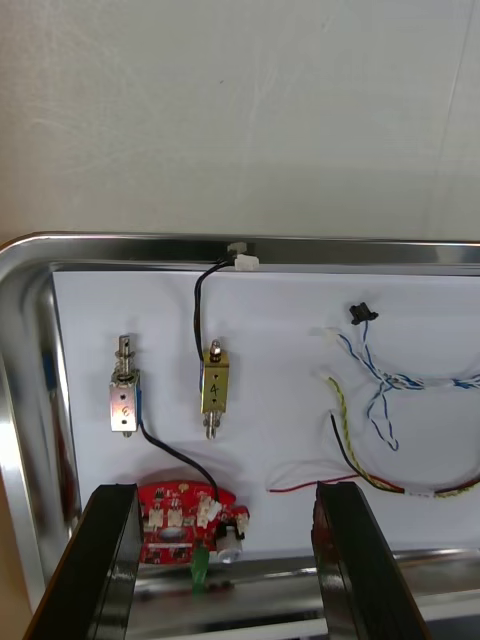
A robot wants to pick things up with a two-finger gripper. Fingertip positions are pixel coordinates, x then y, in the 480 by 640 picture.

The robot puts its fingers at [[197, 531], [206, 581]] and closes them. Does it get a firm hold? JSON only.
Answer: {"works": false, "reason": "blocked"}

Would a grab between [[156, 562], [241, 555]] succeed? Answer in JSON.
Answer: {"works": true}

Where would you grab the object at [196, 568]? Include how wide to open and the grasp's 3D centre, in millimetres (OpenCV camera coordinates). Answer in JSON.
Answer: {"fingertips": [[175, 558], [222, 557]], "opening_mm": 31, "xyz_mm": [-20, 164, 258]}

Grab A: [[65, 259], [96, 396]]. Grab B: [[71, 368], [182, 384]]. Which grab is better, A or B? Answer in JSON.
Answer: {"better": "B", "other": "slips"}

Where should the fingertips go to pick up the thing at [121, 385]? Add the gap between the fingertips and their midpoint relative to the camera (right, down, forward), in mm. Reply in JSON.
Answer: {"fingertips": [[89, 379], [161, 377]], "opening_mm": 37, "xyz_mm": [-54, 36, 205]}

